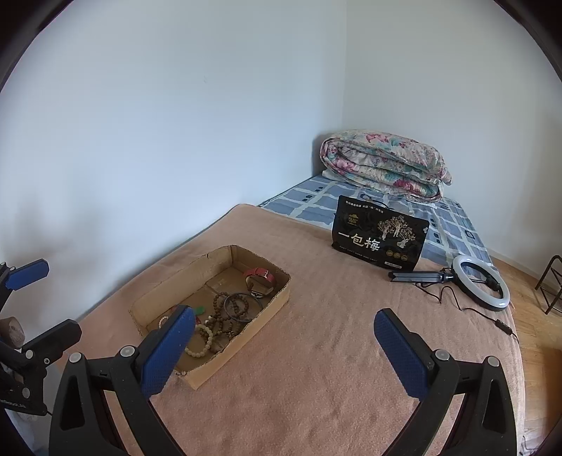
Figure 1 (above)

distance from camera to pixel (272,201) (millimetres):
868
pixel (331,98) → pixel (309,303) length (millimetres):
1281
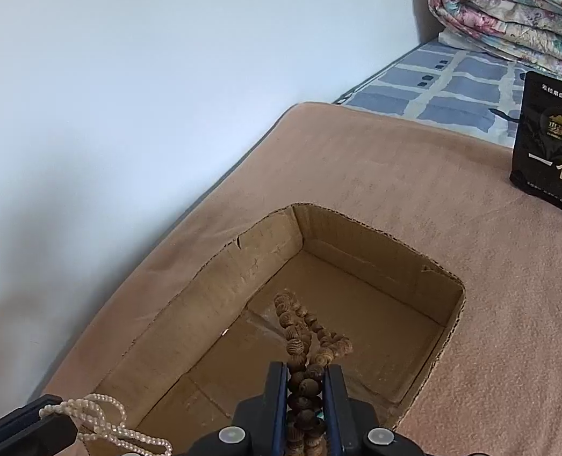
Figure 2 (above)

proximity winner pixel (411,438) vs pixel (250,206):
pixel (411,438)
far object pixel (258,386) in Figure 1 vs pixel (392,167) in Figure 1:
pixel (392,167) in Figure 1
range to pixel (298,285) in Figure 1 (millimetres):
454
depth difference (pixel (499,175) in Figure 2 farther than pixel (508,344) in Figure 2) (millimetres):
138
